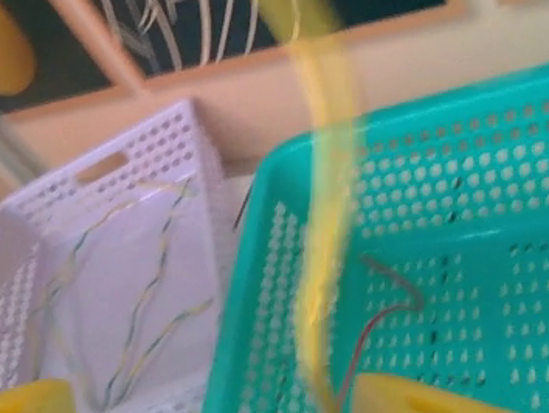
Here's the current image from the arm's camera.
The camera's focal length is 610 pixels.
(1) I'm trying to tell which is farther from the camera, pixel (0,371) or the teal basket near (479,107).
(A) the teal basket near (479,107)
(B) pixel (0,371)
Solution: (B) pixel (0,371)
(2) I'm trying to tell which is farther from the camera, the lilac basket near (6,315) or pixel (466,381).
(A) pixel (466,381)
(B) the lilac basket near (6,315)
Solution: (B) the lilac basket near (6,315)
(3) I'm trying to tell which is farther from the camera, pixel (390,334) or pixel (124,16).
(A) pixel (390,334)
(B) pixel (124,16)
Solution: (B) pixel (124,16)
